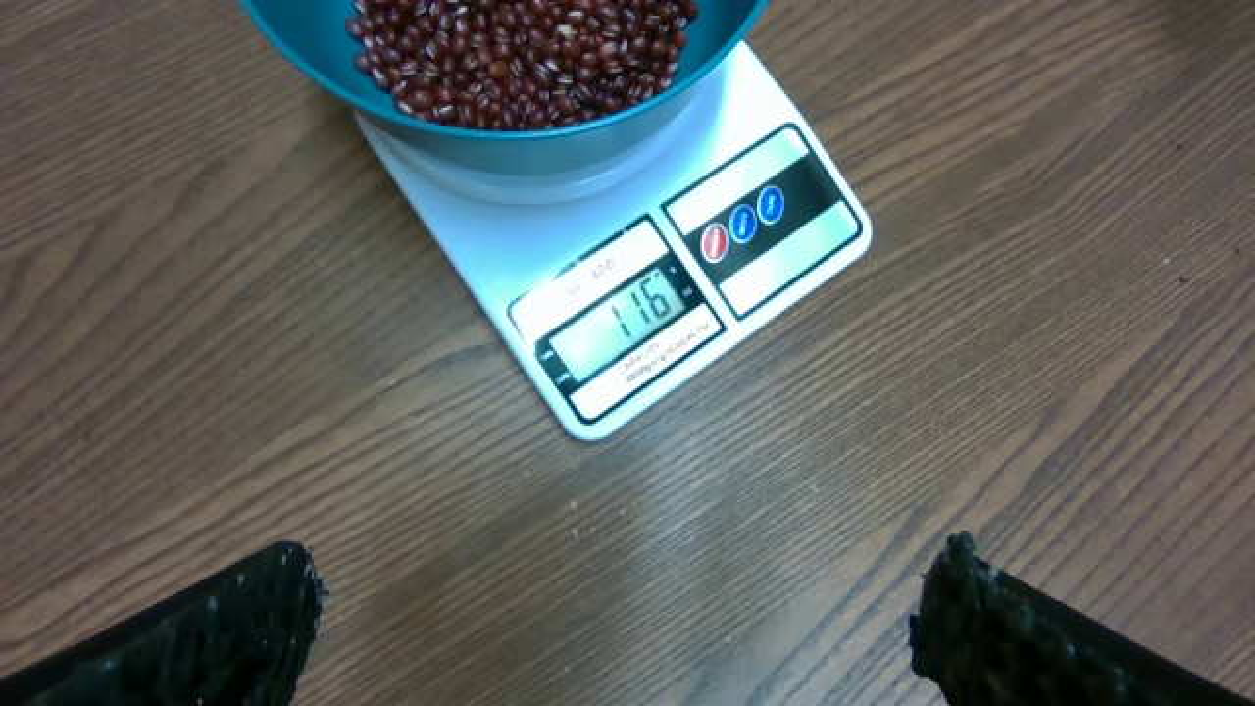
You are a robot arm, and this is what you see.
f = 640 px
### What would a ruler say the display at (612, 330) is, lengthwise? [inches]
2.0 in end to end.

